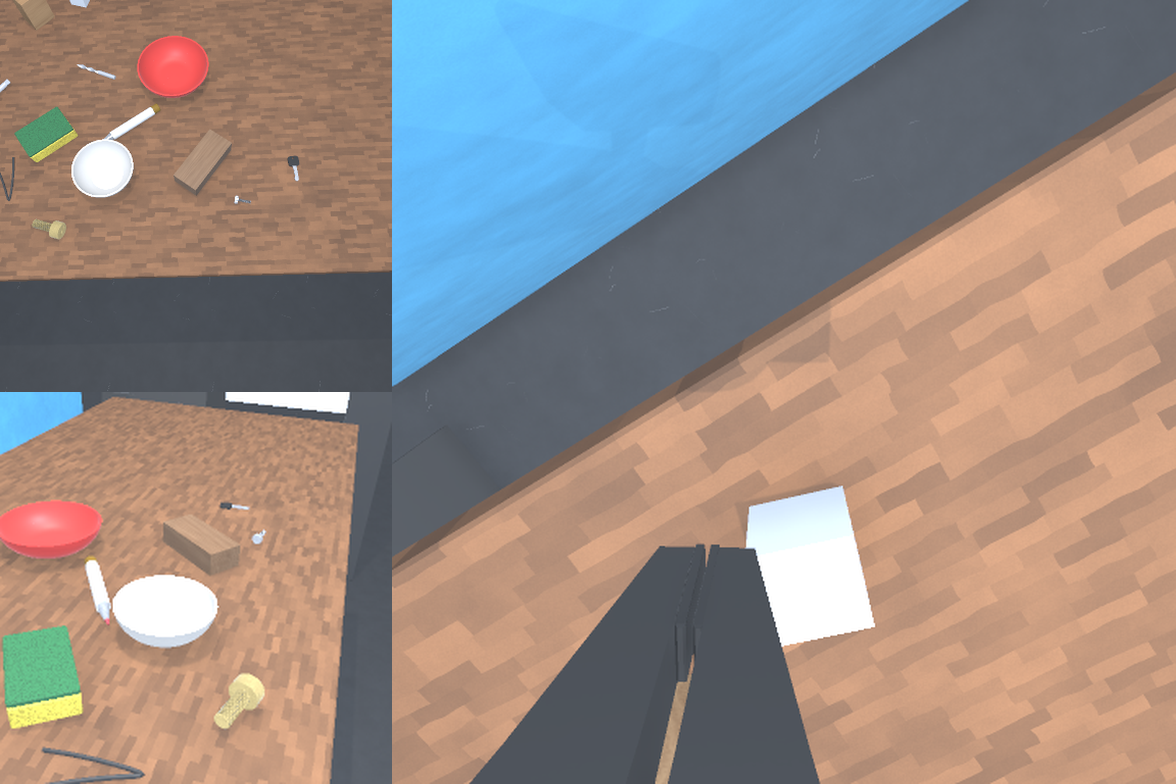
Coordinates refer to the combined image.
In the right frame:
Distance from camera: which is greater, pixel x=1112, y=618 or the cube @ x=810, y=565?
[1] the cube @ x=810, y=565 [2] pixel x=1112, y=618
2
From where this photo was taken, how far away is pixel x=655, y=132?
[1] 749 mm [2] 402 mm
2
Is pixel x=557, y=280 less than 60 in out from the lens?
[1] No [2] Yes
2
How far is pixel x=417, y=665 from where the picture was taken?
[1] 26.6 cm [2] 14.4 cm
1
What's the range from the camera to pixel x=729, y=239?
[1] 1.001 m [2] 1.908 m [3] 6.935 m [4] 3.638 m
1
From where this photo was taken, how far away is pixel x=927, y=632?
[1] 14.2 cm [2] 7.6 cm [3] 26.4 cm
3
